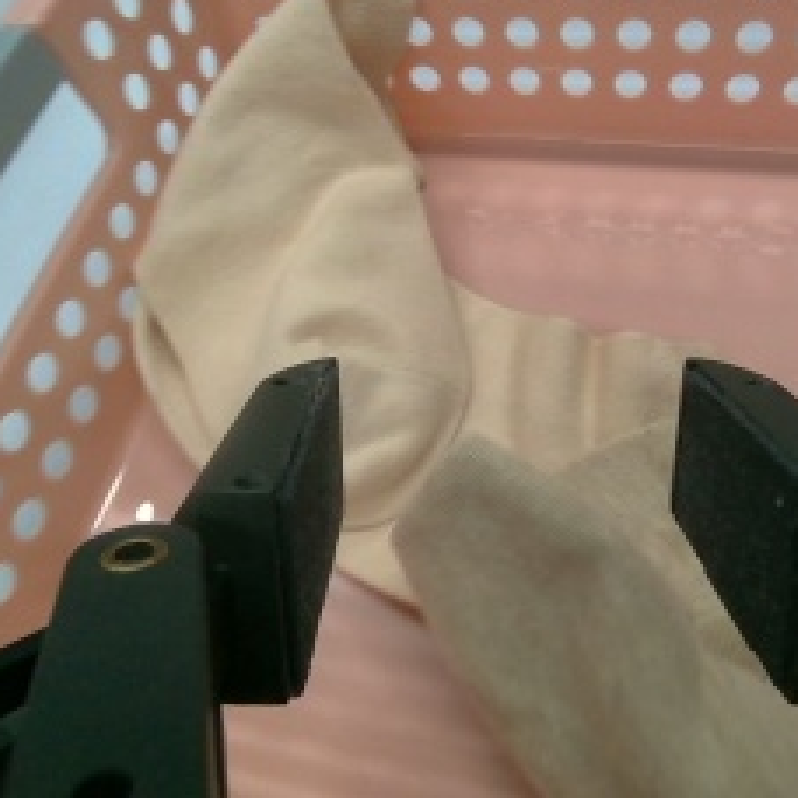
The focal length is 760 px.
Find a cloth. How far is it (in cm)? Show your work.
Position in the image: (509, 411)
Edges: (350, 570), (647, 341)
Apparent span = √((647 − 350)² + (570 − 341)²) = 375 px
Actual span ≈ 8.9 cm
Distance from the camera = focal length × actual span ÷ apparent span = 760 × 8.9 ÷ 375 = 18.0 cm
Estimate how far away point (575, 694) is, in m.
0.125
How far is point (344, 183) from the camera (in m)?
0.202
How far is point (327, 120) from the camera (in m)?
0.198
